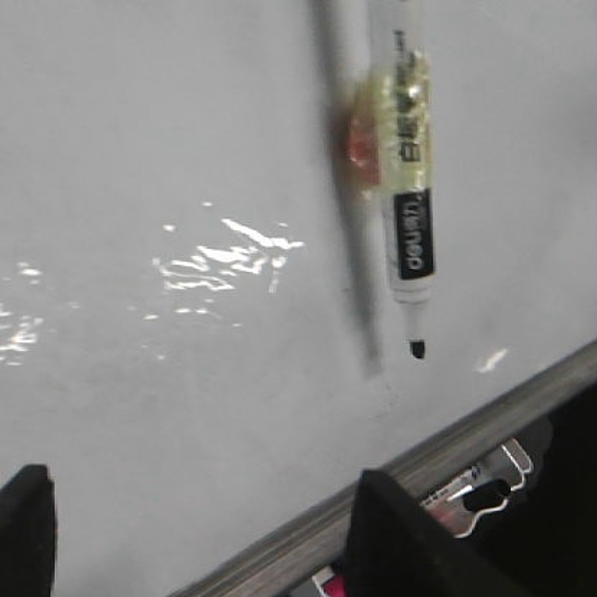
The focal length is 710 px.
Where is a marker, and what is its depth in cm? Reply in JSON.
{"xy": [394, 99], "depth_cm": 21.2}
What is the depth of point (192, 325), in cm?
21.3
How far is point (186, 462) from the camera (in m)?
0.22
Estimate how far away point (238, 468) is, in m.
0.23
